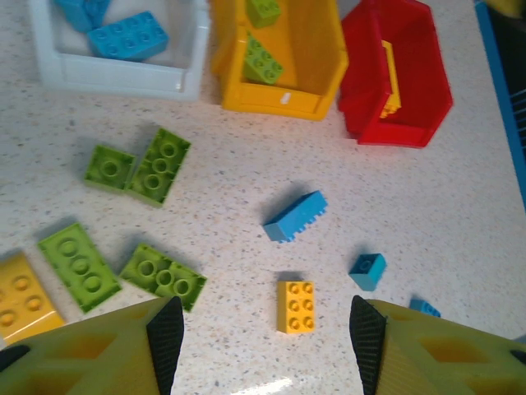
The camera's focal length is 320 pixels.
1. If the gripper ignored the item closer to the image's top edge, which of the yellow studded plastic brick seen at column 297, row 314 or the blue studded plastic brick seen at column 136, row 39 would it pick?
[a] the yellow studded plastic brick
[b] the blue studded plastic brick
[a]
2. If this photo were rotated a quarter turn anticlockwise, which part would the blue studded plastic brick seen at column 136, row 39 end up in, bottom or top?
[a] top
[b] bottom
[b]
